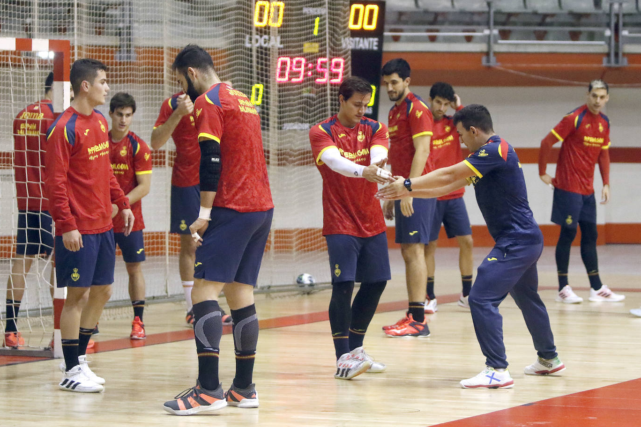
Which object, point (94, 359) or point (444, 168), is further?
point (94, 359)

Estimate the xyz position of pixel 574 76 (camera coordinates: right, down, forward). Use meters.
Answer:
(4.82, -2.61, 28.70)

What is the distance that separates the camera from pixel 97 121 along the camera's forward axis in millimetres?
9125

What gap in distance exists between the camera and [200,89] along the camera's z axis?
25.8ft

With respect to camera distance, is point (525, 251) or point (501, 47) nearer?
point (525, 251)

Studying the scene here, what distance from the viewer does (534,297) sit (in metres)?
9.29

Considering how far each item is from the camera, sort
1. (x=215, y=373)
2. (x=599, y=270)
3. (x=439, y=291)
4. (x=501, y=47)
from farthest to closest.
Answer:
(x=501, y=47)
(x=599, y=270)
(x=439, y=291)
(x=215, y=373)

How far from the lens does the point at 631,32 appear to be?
97.2 feet

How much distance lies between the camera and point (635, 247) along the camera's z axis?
29.2 m

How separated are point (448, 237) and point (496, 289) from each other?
634 centimetres

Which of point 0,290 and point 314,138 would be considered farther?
point 0,290

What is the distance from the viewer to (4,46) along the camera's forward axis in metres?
10.5

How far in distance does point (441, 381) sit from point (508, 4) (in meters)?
23.3

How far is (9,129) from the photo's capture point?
13.4m

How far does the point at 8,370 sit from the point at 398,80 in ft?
13.6

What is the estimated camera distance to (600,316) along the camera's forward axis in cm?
1418

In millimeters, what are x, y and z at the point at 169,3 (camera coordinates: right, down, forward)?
(-1781, -2484, 17875)

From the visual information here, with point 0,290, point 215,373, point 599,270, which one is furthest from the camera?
point 599,270

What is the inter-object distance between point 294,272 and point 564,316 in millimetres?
7352

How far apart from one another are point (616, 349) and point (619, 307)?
4304 mm

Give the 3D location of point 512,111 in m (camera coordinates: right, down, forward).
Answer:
(3.84, -2.05, 30.25)

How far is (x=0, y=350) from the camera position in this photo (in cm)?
1104

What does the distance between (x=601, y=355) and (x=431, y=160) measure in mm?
3409
